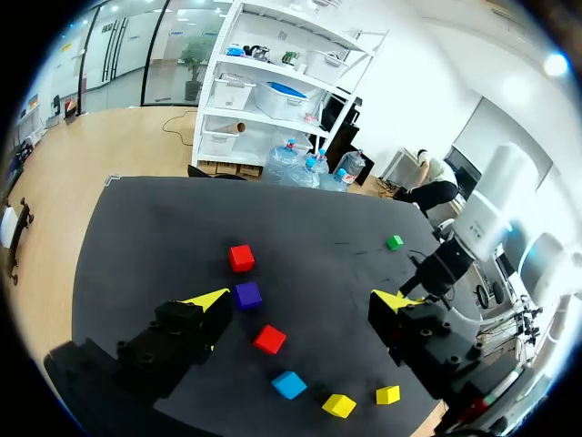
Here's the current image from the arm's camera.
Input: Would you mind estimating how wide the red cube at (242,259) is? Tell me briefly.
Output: Roughly 0.034 meters.
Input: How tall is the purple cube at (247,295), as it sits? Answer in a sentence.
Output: Its top is 0.029 meters up.
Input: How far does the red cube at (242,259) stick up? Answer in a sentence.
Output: Its top is 0.029 meters up.
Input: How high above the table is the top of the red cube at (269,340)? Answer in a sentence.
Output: Its top is 0.029 meters up.
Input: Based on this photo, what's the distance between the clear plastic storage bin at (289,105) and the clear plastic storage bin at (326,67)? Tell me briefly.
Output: Around 0.427 meters.
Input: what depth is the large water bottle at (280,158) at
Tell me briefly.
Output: 1.355 meters.
